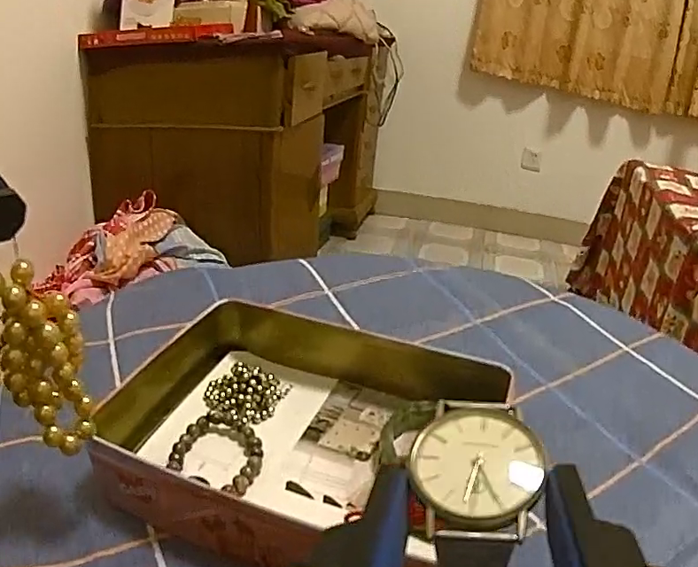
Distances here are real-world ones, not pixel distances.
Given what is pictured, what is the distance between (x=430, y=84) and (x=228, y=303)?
2.099 metres

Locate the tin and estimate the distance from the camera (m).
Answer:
(309, 342), 0.359 m

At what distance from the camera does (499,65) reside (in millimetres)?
2056

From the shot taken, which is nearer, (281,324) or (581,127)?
(281,324)

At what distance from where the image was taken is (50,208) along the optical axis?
1.269m

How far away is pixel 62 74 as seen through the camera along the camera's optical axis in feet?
3.901

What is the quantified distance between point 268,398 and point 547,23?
6.961 feet

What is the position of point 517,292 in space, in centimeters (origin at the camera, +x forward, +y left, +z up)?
(47.8, -15.3, -0.7)

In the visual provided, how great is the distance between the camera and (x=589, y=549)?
7.4 centimetres

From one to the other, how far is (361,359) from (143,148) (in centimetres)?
120.0

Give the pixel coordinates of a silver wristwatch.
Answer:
[477, 466]

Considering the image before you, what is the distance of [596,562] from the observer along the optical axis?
0.231 ft

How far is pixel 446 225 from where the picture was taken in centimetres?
242.6

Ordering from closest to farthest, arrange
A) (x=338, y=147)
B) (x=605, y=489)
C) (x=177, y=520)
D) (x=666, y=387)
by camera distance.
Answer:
(x=177, y=520) < (x=605, y=489) < (x=666, y=387) < (x=338, y=147)

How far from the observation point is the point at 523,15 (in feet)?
6.365

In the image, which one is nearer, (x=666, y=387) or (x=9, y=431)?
(x=9, y=431)

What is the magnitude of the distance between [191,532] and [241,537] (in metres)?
0.034

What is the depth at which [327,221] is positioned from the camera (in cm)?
210.0

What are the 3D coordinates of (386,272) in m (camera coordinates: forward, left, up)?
(0.502, -0.035, 0.010)
